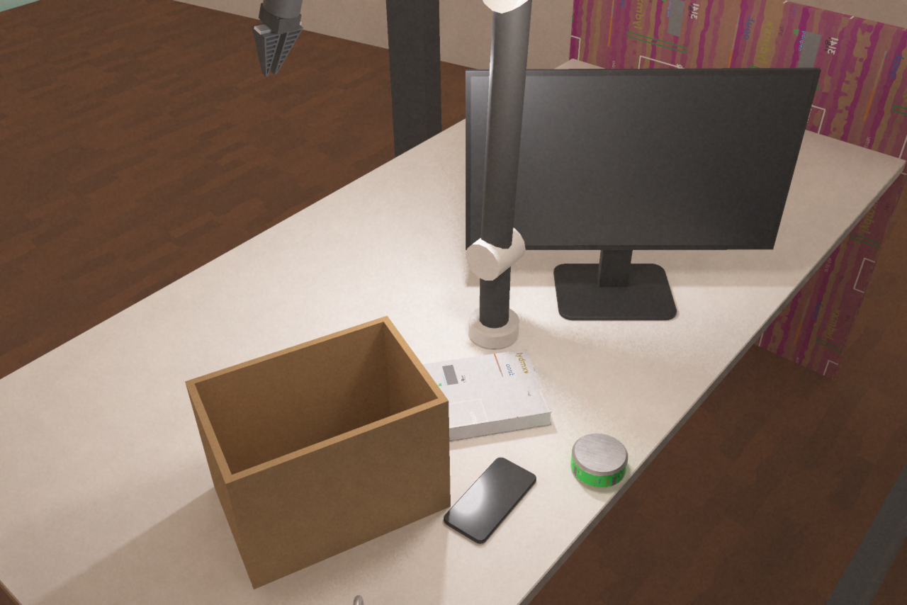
Q1. Ranking the phone @ (489, 500) and the monitor @ (643, 171) by distance from the camera, which comes out farther?
A1. the monitor

Q2. Give me the range from the camera to the book @ (491, 394). Report lengths in centimeters.
A2. 143 centimetres

Q3. Distance from the can @ (599, 460) to the spot at (278, 504) (centimeters)?
A3. 48 centimetres

Q4. Who is nearer to the camera, the spot at (661, 189) or the spot at (264, 445)?
A4. the spot at (264, 445)

